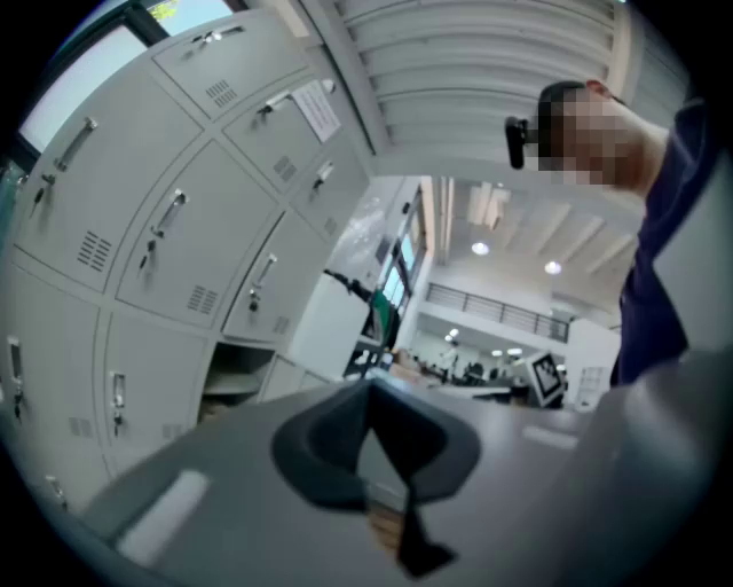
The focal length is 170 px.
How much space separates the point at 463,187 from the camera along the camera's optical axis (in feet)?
12.675

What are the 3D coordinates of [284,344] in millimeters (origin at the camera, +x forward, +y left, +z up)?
(637, 335, -204)

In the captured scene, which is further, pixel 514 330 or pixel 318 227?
pixel 514 330

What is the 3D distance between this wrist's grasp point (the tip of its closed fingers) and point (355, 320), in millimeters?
901

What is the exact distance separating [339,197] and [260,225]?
38.0 centimetres

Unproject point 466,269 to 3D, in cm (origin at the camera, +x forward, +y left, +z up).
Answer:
(577.1, -359.1, 86.8)

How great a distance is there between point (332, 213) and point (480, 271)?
6.446m

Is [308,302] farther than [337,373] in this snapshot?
No

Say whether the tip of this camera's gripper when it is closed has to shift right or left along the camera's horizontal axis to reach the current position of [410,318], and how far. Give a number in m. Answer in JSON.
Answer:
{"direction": "right", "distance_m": 1.317}

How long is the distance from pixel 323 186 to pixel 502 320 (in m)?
6.501

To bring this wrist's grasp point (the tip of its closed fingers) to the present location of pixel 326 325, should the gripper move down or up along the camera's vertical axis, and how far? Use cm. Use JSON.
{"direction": "down", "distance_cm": 9.1}

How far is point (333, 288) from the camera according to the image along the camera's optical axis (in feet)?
2.451

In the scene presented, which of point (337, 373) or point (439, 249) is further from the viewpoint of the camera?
point (439, 249)

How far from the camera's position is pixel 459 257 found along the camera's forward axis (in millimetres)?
5986

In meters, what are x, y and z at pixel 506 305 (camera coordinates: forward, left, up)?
(4.955, -4.720, -0.402)

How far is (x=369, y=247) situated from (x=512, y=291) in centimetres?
623.4

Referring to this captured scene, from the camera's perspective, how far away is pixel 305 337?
0.666m

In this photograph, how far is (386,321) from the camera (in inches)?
90.05

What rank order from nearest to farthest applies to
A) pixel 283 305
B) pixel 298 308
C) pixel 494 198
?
pixel 283 305 < pixel 298 308 < pixel 494 198

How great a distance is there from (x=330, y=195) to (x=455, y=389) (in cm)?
73.8

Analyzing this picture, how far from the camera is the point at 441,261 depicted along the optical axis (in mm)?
6217

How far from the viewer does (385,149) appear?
1.431 meters

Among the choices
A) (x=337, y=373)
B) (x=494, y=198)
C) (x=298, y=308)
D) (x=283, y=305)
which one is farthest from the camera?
(x=494, y=198)

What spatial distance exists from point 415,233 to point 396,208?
279.4 cm

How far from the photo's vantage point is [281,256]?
0.528 meters

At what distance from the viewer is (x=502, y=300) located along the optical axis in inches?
197.48

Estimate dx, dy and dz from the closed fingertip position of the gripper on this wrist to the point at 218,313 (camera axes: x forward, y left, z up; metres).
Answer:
(0.281, 0.426, -0.002)
